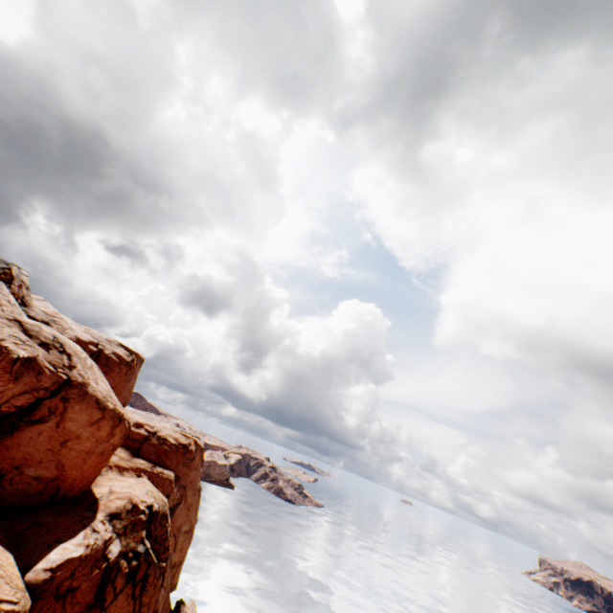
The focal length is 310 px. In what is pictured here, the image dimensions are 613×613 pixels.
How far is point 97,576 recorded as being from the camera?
21.6 metres

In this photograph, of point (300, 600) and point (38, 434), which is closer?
point (38, 434)

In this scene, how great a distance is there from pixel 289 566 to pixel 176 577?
3185 centimetres

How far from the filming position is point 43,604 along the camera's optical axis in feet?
60.5

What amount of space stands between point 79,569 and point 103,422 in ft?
36.2

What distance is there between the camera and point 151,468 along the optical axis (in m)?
41.5

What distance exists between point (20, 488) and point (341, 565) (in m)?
82.6

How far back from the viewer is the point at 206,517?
76.9 m

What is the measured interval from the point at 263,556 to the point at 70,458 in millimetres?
60116

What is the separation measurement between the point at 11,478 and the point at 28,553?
590 cm

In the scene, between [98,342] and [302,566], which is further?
[302,566]

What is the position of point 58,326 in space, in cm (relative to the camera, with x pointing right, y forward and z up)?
(-2537, 3141, -201)

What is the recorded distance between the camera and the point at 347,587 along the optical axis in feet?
221

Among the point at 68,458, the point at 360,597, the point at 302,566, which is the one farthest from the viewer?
the point at 302,566

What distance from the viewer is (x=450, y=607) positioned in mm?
78375

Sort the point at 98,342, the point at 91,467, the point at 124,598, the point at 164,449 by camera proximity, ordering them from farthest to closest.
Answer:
1. the point at 164,449
2. the point at 98,342
3. the point at 91,467
4. the point at 124,598

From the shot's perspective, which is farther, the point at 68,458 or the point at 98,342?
the point at 98,342

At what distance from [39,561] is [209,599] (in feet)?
126

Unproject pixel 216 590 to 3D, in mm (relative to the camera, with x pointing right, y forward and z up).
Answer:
(-14217, 48656, -45083)

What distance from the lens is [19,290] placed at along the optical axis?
94.7 feet

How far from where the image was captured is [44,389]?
949 inches

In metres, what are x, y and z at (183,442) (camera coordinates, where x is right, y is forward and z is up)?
(-19.50, 48.56, -21.63)

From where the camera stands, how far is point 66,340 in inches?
1138
